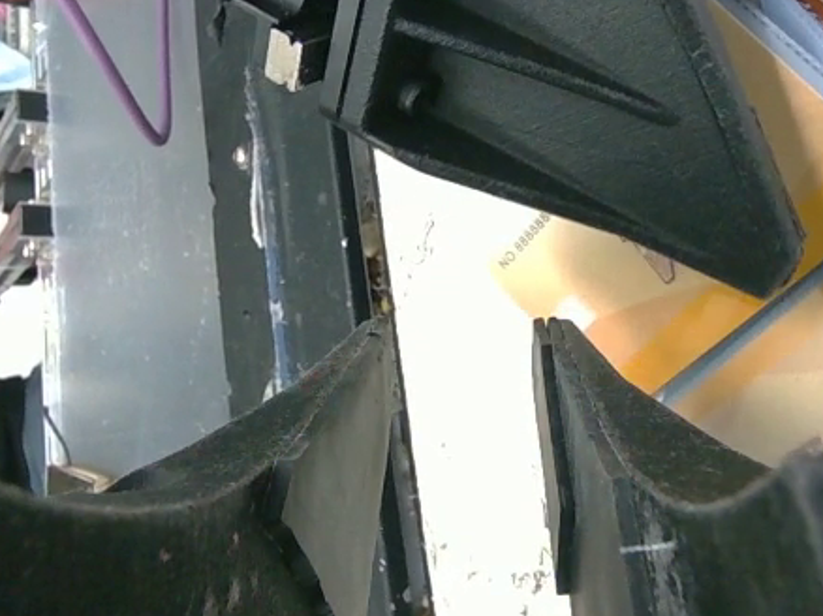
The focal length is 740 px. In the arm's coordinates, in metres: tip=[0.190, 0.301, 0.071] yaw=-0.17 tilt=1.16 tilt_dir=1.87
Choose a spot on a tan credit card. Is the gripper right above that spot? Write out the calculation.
Tan credit card: pixel (654, 314)
Where the gripper would land: (613, 328)
Offset right in the picture ~ 0.013 m
Offset up in the picture ~ 0.003 m
Picture right, in the arm's axes = (cos(yaw), sin(yaw)) = (cos(-0.17), sin(-0.17)) = (0.986, -0.169)
Picture up, in the arm's axes = (-sin(yaw), cos(yaw)) = (0.169, 0.986)
Move = offset right * picture right + offset up * picture up = 0.013 * (0.986, -0.169) + 0.003 * (0.169, 0.986) = (0.013, 0.001) m
Goal = tip + move = (0.190, 0.301) + (0.013, 0.001) = (0.203, 0.302) m
Length of the move = sqrt(0.013**2 + 0.001**2) = 0.013 m
Lined up (within 0.02 m)? 0.013 < 0.02, so yes
